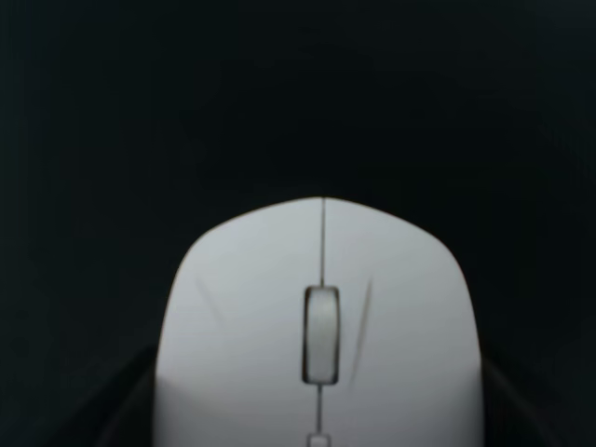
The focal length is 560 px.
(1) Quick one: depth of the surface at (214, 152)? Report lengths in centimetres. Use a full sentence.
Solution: From where the picture was taken, the surface at (214, 152) is about 17.5 cm away.
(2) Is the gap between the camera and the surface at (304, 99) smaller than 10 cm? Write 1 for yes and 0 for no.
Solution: 0
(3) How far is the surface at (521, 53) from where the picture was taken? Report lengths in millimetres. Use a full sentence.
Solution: The distance from the camera to the surface at (521, 53) is 171 mm.
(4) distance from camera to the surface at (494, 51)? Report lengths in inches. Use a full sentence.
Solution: From the viewpoint of this photo, the surface at (494, 51) is 6.7 in away.
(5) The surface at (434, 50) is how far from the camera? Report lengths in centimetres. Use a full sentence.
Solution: The z-distance from the camera to the surface at (434, 50) is 17.0 cm.
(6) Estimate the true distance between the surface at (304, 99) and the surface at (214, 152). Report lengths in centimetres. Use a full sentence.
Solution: The distance separating the surface at (304, 99) and the surface at (214, 152) is roughly 3.2 cm.
